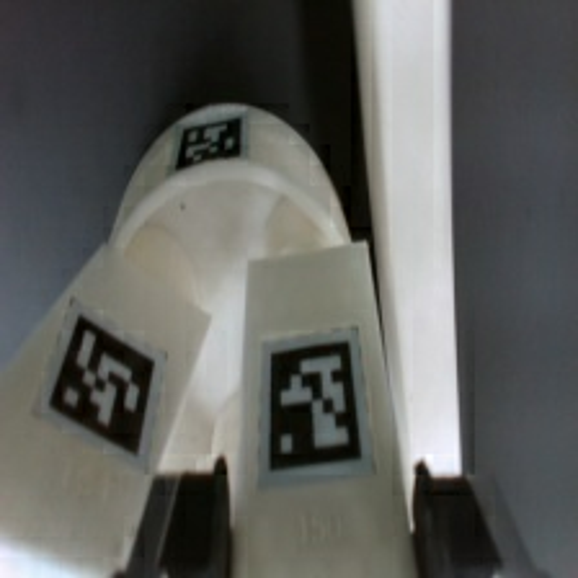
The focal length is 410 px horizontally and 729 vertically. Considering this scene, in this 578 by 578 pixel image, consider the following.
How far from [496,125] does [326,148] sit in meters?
0.066

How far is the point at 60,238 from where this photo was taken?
0.153 meters

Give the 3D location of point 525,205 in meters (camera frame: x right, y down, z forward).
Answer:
(0.096, -0.018, 0.170)

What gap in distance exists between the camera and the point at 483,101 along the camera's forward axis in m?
0.154

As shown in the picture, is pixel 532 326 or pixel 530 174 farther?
pixel 532 326

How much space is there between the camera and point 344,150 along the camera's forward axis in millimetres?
154

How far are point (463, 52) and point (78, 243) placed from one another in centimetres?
14.7

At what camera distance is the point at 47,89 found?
0.136m

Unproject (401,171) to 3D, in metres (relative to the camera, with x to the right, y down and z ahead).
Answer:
(0.033, -0.019, 0.125)

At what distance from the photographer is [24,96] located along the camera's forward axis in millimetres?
136

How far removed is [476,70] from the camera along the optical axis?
150 millimetres

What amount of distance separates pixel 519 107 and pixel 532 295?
5.5cm

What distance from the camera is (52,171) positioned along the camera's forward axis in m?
0.145

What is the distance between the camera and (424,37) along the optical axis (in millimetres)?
112

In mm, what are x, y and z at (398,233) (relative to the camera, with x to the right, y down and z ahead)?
(34, -9, 131)

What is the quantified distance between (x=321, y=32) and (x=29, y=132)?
102mm

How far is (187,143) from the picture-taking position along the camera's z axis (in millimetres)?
103

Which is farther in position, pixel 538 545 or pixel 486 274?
pixel 538 545

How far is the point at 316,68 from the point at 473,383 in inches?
4.69

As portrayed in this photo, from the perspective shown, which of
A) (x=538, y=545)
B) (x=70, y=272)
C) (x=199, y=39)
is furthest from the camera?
(x=538, y=545)

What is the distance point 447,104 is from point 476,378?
10.5 cm

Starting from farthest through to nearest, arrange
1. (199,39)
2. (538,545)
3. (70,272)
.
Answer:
(538,545) → (70,272) → (199,39)
